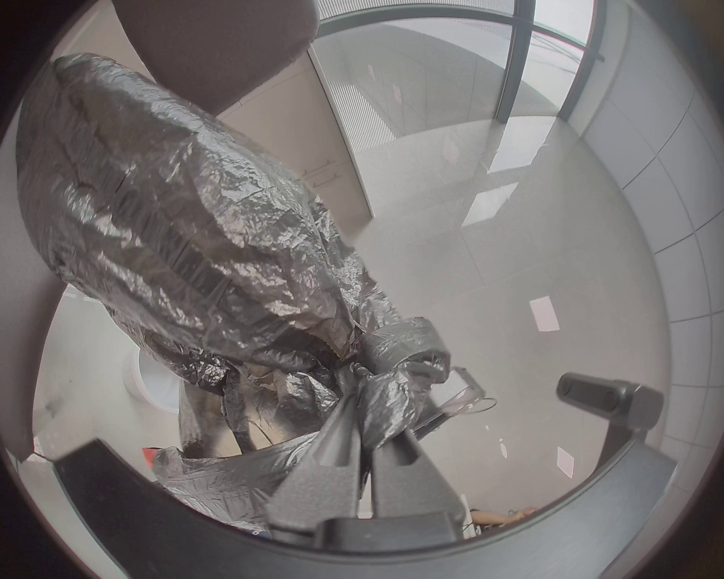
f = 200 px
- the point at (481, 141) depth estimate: 104 centimetres
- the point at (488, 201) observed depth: 95 centimetres
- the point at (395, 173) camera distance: 111 centimetres
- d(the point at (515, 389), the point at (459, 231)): 86 centimetres
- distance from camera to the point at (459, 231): 95 centimetres
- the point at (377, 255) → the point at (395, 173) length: 56 centimetres
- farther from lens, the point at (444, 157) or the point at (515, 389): the point at (444, 157)
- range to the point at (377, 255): 102 centimetres
